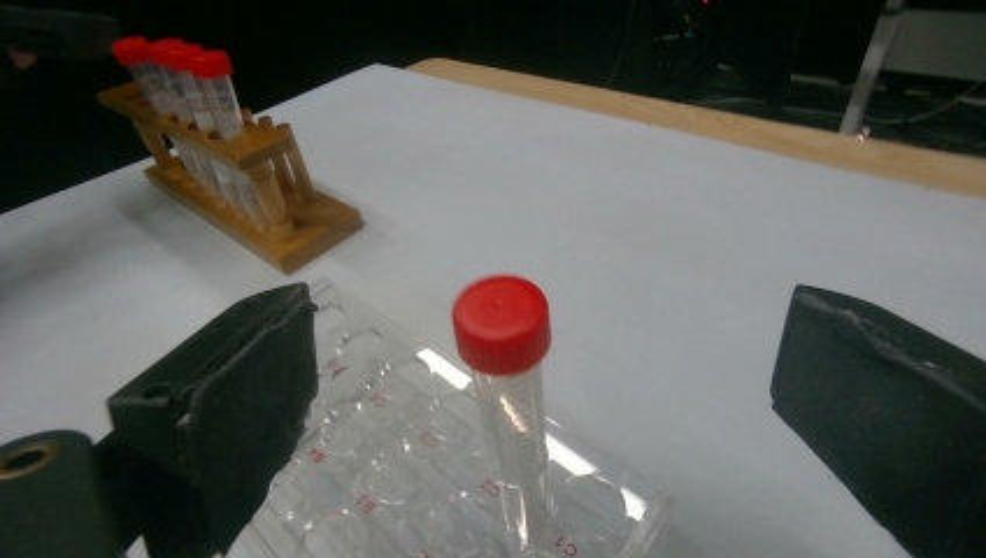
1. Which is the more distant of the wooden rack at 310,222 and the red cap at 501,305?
wooden rack
